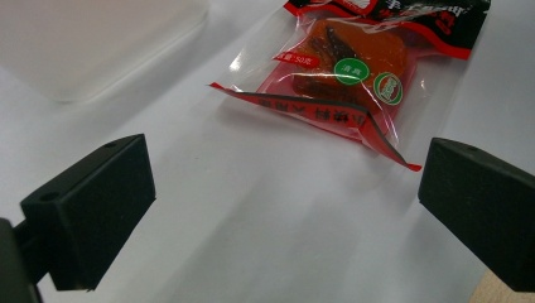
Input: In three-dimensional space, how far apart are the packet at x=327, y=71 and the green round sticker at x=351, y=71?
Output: 1 centimetre.
